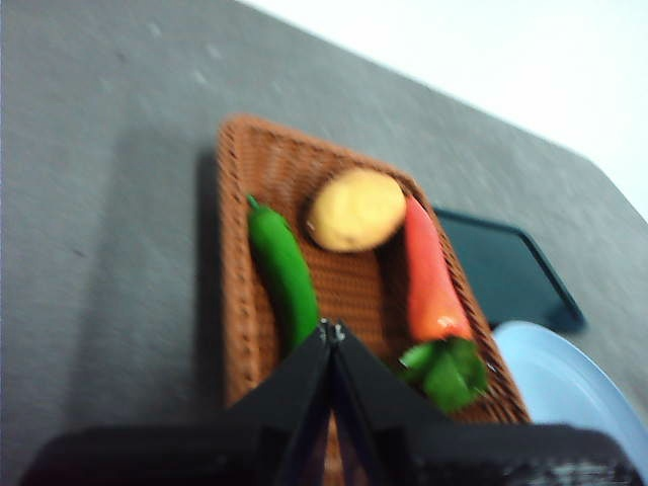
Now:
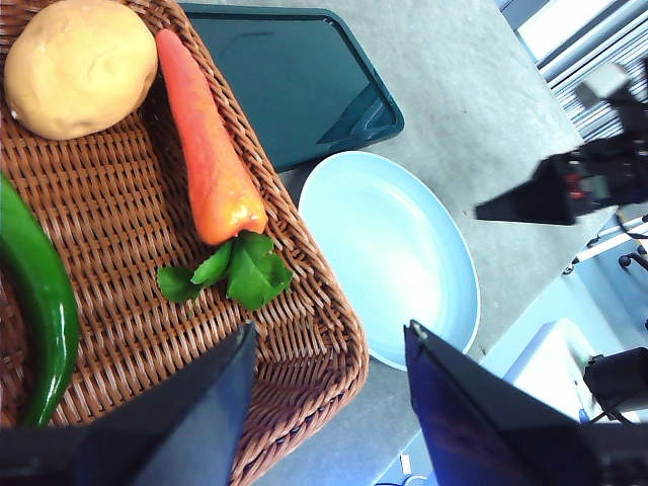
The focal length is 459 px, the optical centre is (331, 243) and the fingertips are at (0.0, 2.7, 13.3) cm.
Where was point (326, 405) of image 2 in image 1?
out of view
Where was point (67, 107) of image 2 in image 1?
[346, 224]
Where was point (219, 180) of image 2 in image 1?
[438, 293]
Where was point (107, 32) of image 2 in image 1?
[382, 188]
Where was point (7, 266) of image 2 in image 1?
[282, 306]
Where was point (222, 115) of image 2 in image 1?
[443, 257]
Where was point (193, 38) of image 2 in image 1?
[429, 210]
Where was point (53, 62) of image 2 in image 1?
[348, 196]
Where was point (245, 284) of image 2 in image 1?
[444, 382]
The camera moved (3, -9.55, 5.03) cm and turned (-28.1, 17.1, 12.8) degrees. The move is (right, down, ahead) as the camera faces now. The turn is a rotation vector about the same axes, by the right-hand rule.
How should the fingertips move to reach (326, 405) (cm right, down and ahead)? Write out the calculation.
Same point in image 1: out of view, so can't triangulate
Depth ~ 24.5 cm
Right of the camera = (x - centre x) * depth / focal length = (326 - 331) * 24.5 / 459 = -0.3 cm
Down from the camera = (y - centre y) * depth / focal length = (405 - 243) * 24.5 / 459 = 8.6 cm
From the fingertips = (right, down, depth) - fingertips = (-0.3, 8.6, 24.5) - (0.0, 2.7, 13.3) = (-0.3, 5.9, 11.2) cm
If I closed now, would that point be between the fingertips? no
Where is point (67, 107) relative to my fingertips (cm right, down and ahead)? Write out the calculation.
Same point in image 1: (346, 224)
Lens distortion: small
Without the rotation = (346, 224) rotated by (28.1, -17.1, -12.8) degrees = (160, -19)
Shift in y = -19 - 107 = -126 px
Pixels from centre = -19 - 243 = -262 px
Depth = (focal length * move down - pixels from centre * move ahead) / shift = (459 * (-9.55) - (-262) * 5.03) / (-126) = (-4383.45 - (-1317.86)) / (-126) = -3065.59 / (-126) = 24.3 cm
Right of the camera = (x - centre x) * depth / focal length = (67 - 331) * 24.3 / 459 = -14.0 cm
Down from the camera = (y - centre y) * depth / focal length = (107 - 243) * 24.3 / 459 = -7.2 cm
From the fingertips = (right, down, depth) - fingertips = (-14.0, -7.2, 24.3) - (0.0, 2.7, 13.3) = (-14.0, -9.9, 11.0) cm
If I closed now, would that point be between the fingertips? no
